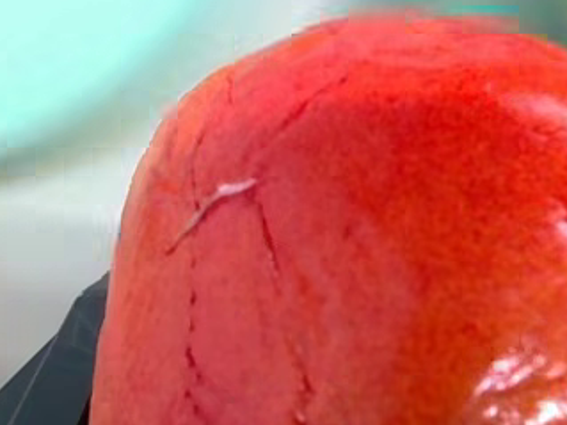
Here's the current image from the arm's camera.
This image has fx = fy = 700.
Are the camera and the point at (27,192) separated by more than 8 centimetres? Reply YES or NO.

YES

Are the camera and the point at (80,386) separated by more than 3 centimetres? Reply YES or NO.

YES

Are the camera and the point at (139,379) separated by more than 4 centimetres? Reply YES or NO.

YES

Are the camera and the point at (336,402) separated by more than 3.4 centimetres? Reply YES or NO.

YES

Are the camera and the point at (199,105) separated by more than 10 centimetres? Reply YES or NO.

NO

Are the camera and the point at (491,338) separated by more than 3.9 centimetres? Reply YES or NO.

YES

